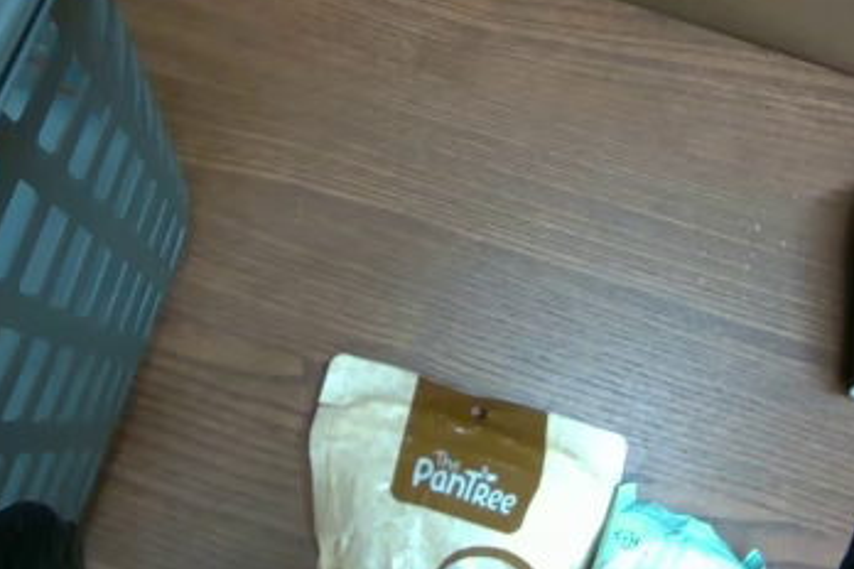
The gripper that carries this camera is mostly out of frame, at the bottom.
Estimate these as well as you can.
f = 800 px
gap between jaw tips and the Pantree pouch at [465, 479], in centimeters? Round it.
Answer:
approximately 28 centimeters
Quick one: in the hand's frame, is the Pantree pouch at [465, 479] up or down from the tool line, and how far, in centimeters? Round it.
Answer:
down 18 centimeters
